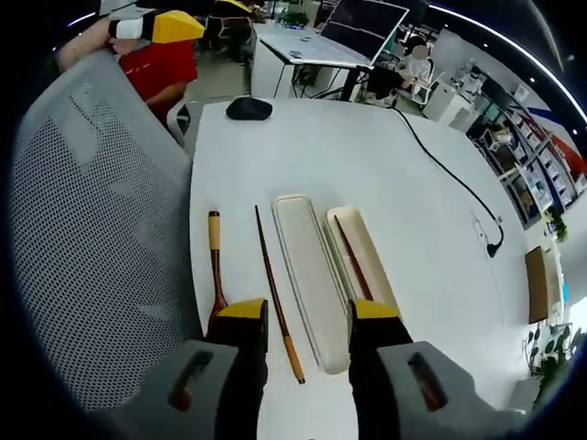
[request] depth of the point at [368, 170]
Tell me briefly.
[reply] The camera sees the point at [368, 170] at a depth of 0.350m.
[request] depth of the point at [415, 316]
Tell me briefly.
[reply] The camera sees the point at [415, 316] at a depth of 0.220m.
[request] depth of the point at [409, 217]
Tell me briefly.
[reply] The camera sees the point at [409, 217] at a depth of 0.310m.
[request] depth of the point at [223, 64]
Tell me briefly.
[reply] The camera sees the point at [223, 64] at a depth of 2.526m.
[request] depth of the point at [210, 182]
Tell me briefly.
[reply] The camera sees the point at [210, 182] at a depth of 0.272m.
